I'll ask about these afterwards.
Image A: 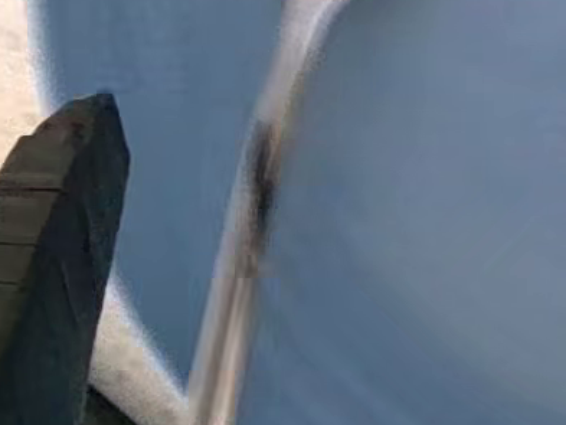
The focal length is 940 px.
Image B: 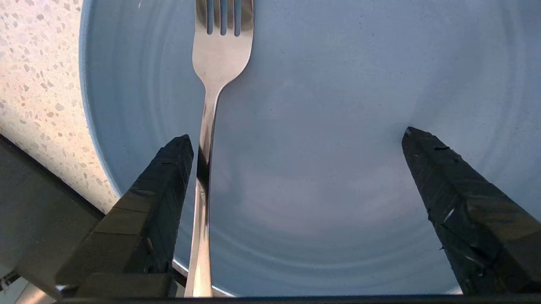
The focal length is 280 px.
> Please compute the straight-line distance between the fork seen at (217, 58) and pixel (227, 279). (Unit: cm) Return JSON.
{"result_cm": 10.7}
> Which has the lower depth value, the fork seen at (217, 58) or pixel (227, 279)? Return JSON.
{"result": "fork seen at (217, 58)"}
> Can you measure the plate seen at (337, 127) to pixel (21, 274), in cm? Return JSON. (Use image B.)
{"result_cm": 22.3}
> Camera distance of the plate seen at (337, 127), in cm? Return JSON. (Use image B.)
{"result_cm": 12.8}
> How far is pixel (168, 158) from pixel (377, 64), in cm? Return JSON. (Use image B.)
{"result_cm": 9.2}
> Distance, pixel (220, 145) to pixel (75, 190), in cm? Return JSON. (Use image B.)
{"result_cm": 9.9}
